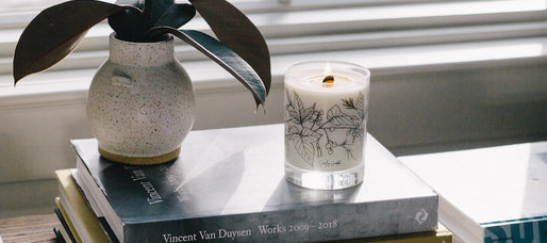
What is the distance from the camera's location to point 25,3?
1414mm

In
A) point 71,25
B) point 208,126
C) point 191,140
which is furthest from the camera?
point 208,126

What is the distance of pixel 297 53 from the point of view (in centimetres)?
145

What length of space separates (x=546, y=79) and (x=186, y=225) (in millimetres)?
744

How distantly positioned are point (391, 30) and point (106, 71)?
598 mm

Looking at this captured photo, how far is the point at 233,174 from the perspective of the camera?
1074mm

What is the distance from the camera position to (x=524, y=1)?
1.62m

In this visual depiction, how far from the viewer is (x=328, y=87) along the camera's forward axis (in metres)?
1.03

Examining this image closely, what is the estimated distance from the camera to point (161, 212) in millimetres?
969

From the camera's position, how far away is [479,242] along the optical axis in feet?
3.69

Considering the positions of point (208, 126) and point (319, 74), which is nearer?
point (319, 74)

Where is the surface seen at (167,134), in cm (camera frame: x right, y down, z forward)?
(-11, 1, 106)

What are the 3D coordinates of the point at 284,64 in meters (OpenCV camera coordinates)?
(0.02, -0.08, 1.40)

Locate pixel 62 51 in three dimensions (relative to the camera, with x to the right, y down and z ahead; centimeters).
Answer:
(-21, -7, 99)

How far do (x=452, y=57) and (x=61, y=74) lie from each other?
1.80ft

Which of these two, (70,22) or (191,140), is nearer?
(70,22)

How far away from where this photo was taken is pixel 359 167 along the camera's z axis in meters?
1.05

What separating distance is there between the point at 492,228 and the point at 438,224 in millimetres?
72

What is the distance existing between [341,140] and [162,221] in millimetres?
202

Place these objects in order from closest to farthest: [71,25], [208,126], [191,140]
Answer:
[71,25] < [191,140] < [208,126]

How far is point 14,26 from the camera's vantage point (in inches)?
54.3

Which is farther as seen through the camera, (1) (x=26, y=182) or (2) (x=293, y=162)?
(1) (x=26, y=182)

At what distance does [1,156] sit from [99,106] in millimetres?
293
